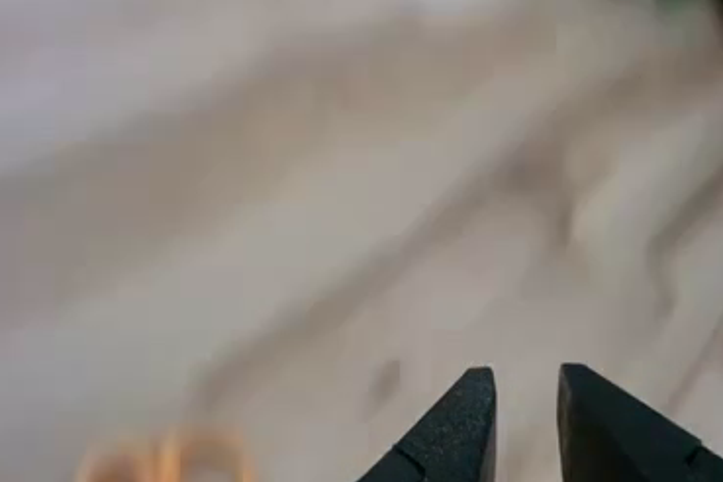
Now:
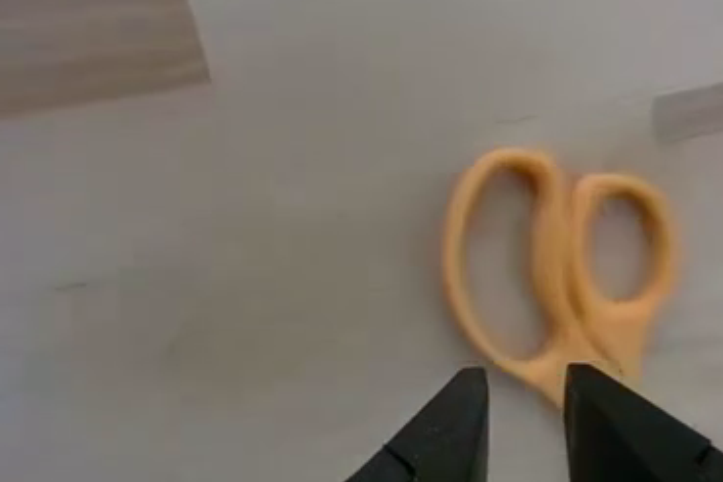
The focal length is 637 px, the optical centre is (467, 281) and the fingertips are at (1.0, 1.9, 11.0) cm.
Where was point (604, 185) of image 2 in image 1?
[179, 444]
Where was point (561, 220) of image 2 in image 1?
out of view
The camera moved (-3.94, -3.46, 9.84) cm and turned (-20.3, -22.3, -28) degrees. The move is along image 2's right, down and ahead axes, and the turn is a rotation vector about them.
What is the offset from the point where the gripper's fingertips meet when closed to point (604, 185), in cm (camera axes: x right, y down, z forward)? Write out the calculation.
Same point in image 1: (179, 444)
Lens distortion: small
With the camera's turn undone = (179, 444) rotated by (20.3, 22.3, 28) degrees = (452, 133)
Disparity in x = 452 - 604 = -152 px
Pixels from centre = 452 - 467 = -15 px
Depth = (focal length * move right - pixels from centre * move ahead) / disparity = (637 * (-3.94) - (-15) * 9.84) / (-152) = (-2509.78 - (-147.6)) / (-152) = -2362.18 / (-152) = 15.5 cm
Right of the camera = (x - centre x) * depth / focal length = (604 - 467) * 15.5 / 637 = 3.3 cm
Down from the camera = (y - centre y) * depth / focal length = (185 - 281) * 15.5 / 637 = -2.3 cm
Offset = (right, down, depth) - fingertips = (3.3, -2.3, 15.5) - (1.0, 1.9, 11.0) = (2.3, -4.2, 4.5) cm
Is that point where the fingertips would close? no
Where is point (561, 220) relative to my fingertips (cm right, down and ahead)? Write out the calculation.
Same point in image 1: out of view, so can't triangulate
Estimated depth ≈ 15.0 cm
Right of the camera = (x - centre x) * depth / focal length = (561 - 467) * 15.0 / 637 = 2.2 cm
Down from the camera = (y - centre y) * depth / focal length = (220 - 281) * 15.0 / 637 = -1.4 cm
Offset = (right, down, depth) - fingertips = (2.2, -1.4, 15.0) - (1.0, 1.9, 11.0) = (1.2, -3.3, 4.0) cm
Is that point where the fingertips would close? no
